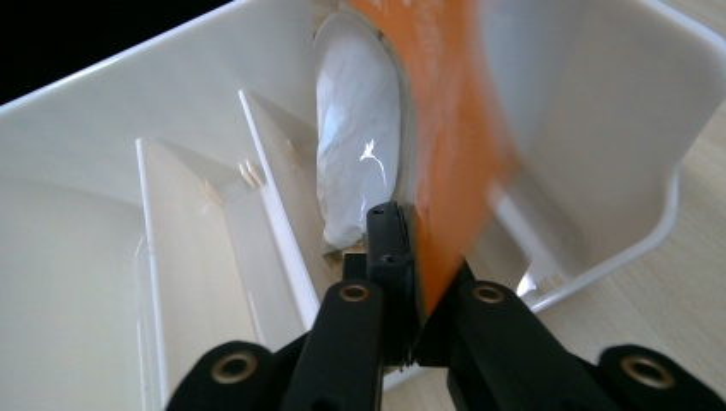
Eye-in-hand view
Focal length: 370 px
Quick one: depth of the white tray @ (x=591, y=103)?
130 millimeters
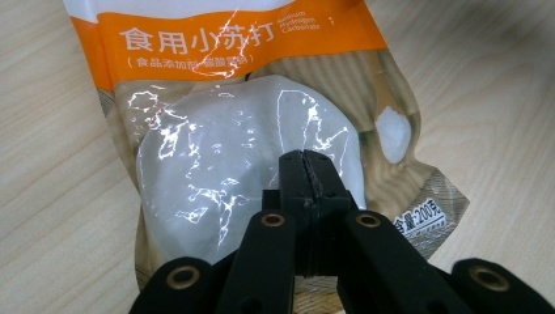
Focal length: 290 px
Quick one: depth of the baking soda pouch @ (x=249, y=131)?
117 millimeters
